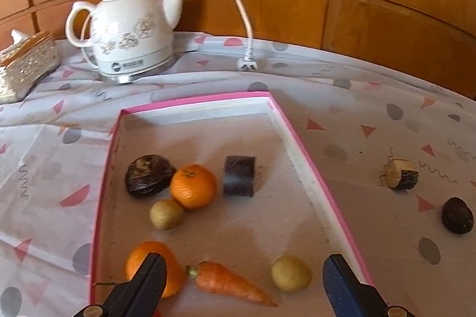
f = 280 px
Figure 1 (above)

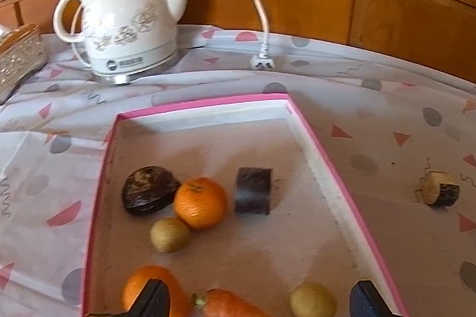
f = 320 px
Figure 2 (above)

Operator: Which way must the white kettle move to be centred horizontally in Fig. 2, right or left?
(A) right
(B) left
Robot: A
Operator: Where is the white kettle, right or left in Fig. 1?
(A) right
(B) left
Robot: B
